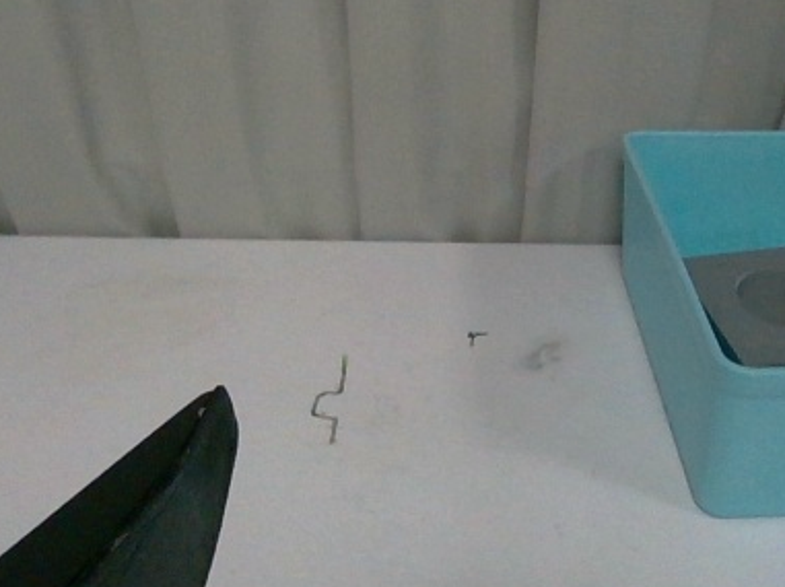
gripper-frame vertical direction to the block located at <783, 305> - down
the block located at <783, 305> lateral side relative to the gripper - right
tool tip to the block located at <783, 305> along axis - 10.7 in
